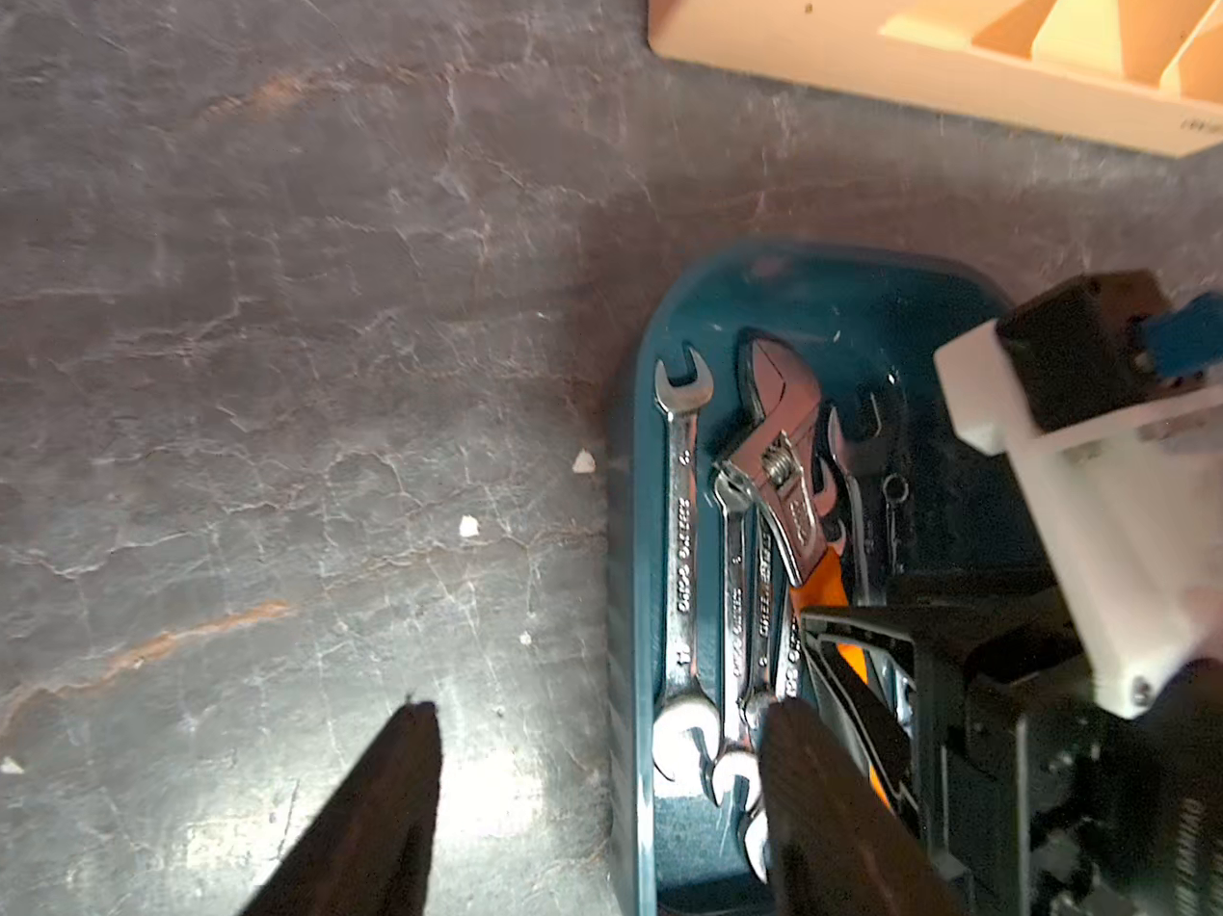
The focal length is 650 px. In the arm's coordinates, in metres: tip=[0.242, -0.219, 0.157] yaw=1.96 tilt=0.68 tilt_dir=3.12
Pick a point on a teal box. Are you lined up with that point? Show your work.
Teal box: pixel (804, 281)
Where the gripper would land if lowered vertically: (476, 570)
Offset right in the picture ≈ 0.111 m
Offset up in the picture ≈ 0.098 m
Picture right, in the arm's axes = (cos(yaw), sin(yaw)) = (cos(1.96), sin(1.96)) = (-0.379, 0.925)
Picture up, in the arm's axes = (-sin(yaw), cos(yaw)) = (-0.925, -0.379)
Move = offset right × picture right + offset up × picture up = 0.111 × (-0.379, 0.925) + 0.098 × (-0.925, -0.379) = (-0.133, 0.066) m
Goal = tip + move = (0.242, -0.219) + (-0.133, 0.066) = (0.109, -0.153) m
Length of the move = √((-0.133)² + 0.066²) = 0.148 m
Lined up (within 0.02 m)? 0.148 ≥ 0.02, so no
